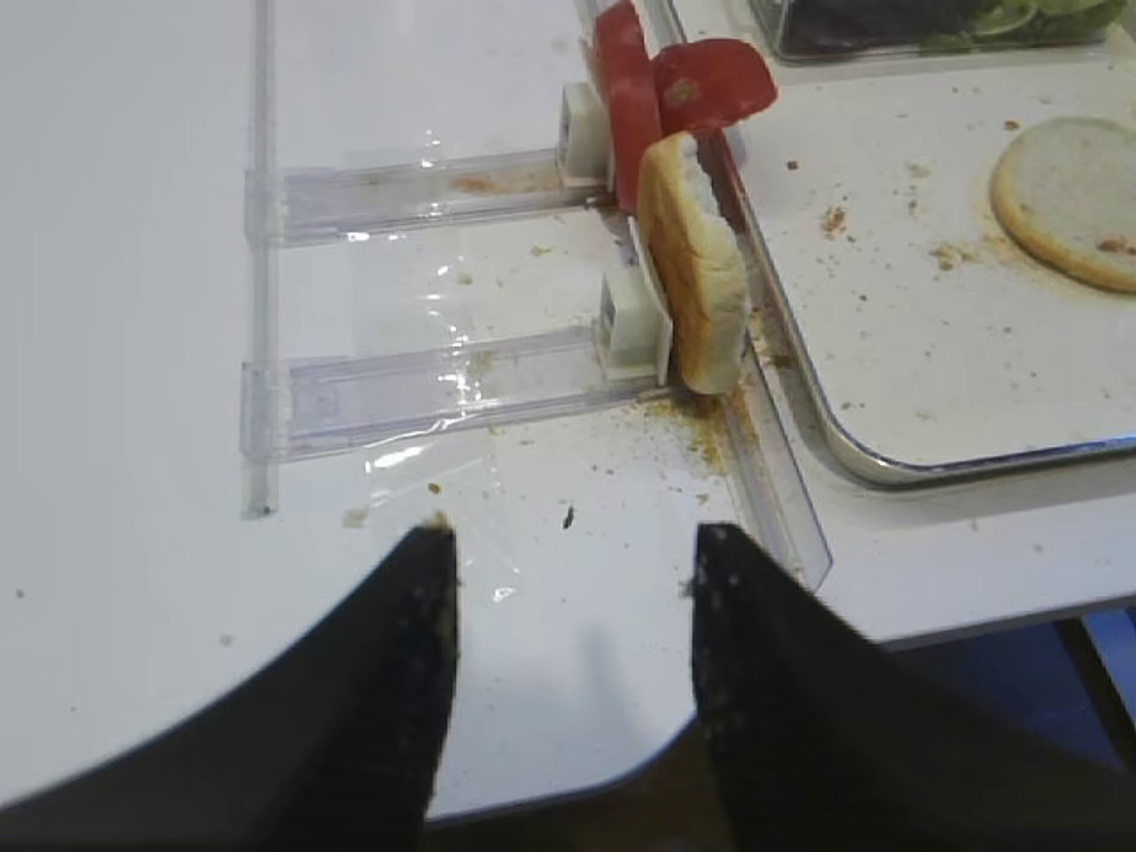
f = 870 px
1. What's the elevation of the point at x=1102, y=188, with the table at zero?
0.6 inches.
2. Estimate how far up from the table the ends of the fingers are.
6.3 inches.
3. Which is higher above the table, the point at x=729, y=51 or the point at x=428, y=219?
The point at x=729, y=51.
